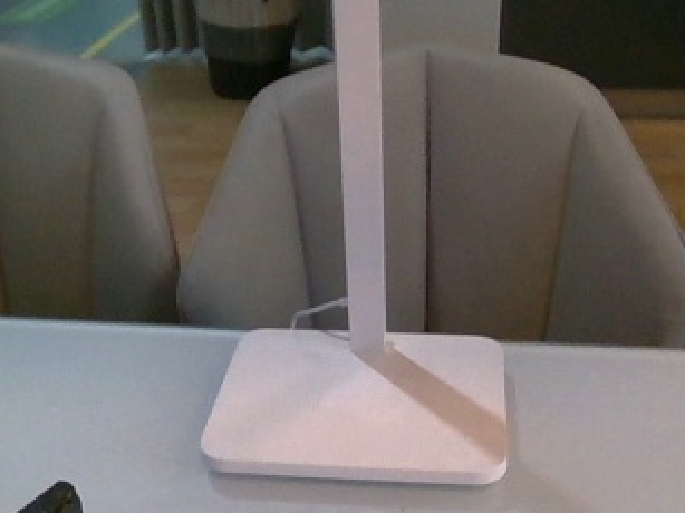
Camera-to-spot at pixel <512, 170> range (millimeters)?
923 millimetres.
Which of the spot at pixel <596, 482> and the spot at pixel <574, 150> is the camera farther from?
The spot at pixel <574, 150>.
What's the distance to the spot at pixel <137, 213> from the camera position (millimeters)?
934 millimetres.
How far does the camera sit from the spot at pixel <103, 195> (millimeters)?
960 millimetres.
